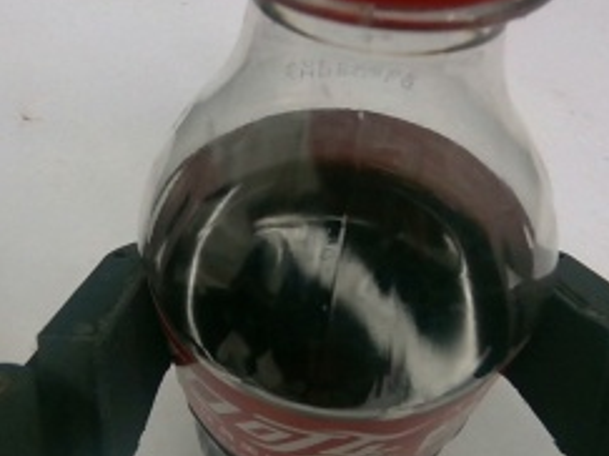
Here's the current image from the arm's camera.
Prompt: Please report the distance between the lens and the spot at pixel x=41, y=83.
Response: The depth is 28.0 cm.

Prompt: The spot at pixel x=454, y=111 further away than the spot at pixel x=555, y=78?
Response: no

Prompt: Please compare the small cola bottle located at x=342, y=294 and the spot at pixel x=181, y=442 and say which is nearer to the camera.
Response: the small cola bottle located at x=342, y=294

